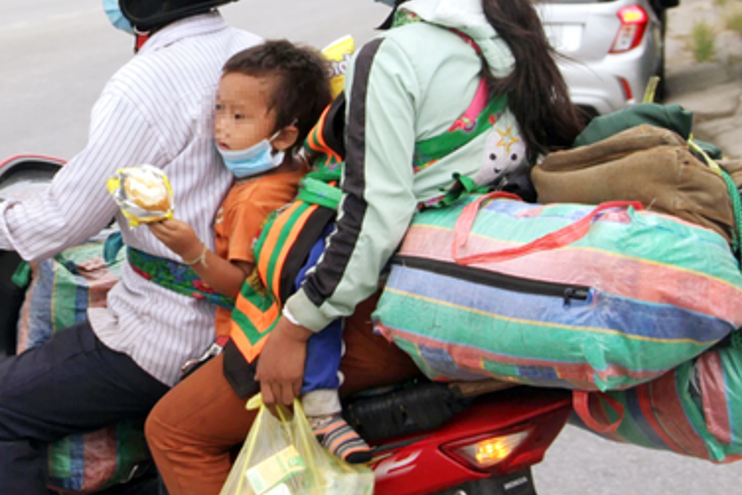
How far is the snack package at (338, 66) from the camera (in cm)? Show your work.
Edges: (330, 42), (342, 92)
Real span ~ 11.3 cm
Span in pixels = sqrt((342 - 330)**2 + (92 - 42)**2) = 51 px
Focal length ~ 1140 px
Distance = focal length * real span / span in pixels = 1140 * 11.3 / 51 = 252.6 cm
